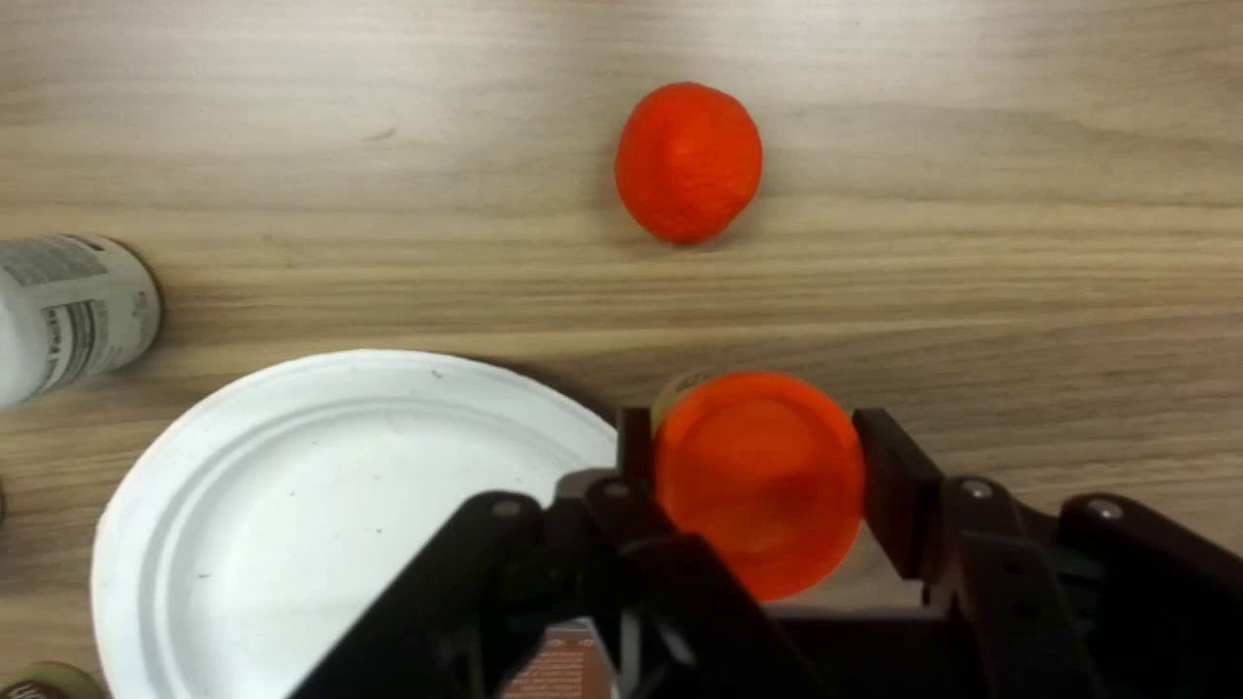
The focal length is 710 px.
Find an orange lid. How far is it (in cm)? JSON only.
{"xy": [757, 440], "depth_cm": 16.2}
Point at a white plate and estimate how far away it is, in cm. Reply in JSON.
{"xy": [304, 479], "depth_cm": 25.4}
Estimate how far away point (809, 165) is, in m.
0.233
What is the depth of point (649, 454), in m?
0.140
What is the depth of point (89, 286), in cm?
21.0
